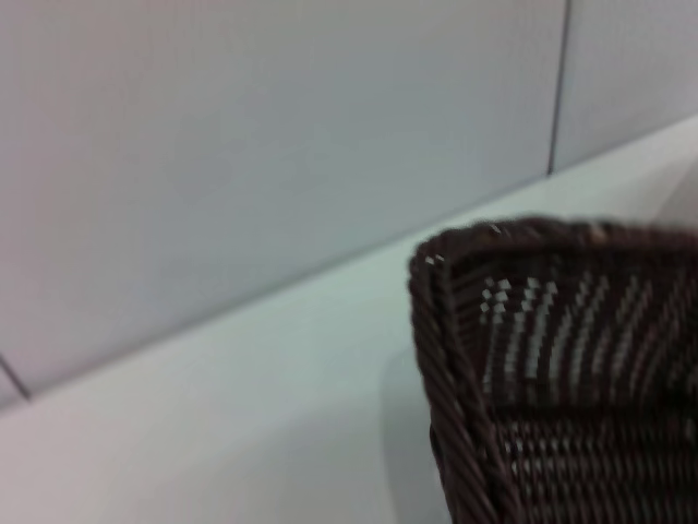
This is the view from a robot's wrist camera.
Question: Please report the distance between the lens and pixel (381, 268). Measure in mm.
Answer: Estimated at 494 mm.

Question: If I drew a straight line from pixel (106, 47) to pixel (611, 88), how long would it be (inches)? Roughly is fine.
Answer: Somewhere around 15 in.

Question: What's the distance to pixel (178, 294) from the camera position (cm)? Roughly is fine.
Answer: I'd estimate 45 cm.

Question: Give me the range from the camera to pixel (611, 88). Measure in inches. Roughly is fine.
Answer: Close to 21 in.

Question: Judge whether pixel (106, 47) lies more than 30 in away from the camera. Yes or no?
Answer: no

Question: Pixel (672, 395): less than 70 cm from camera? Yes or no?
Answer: yes

